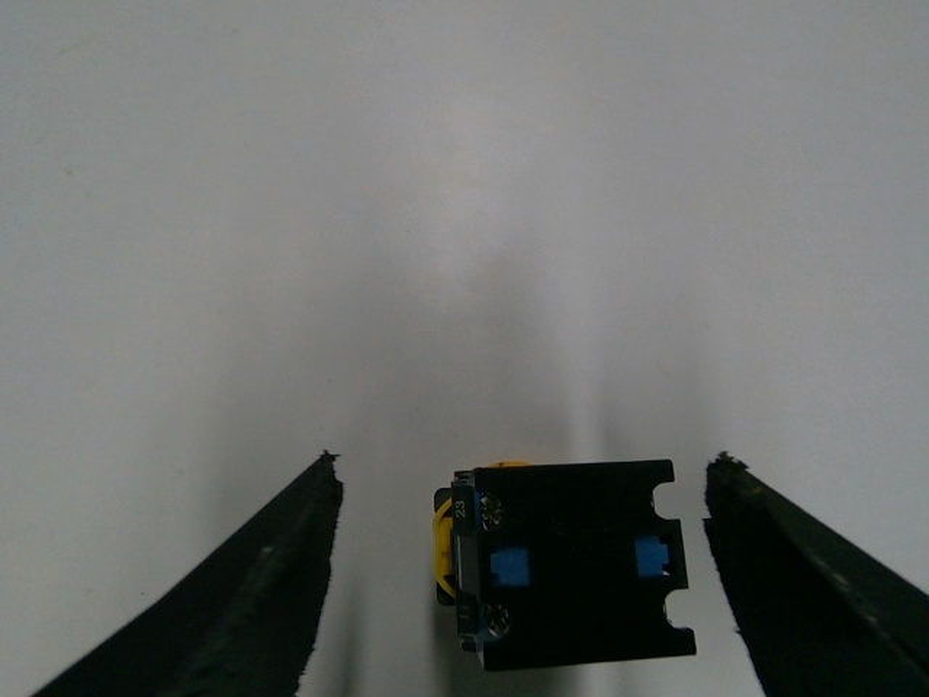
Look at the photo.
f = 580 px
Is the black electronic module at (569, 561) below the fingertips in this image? yes
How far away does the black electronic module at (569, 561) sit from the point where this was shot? 8.7 centimetres
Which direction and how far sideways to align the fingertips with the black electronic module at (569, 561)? 0.7 centimetres right
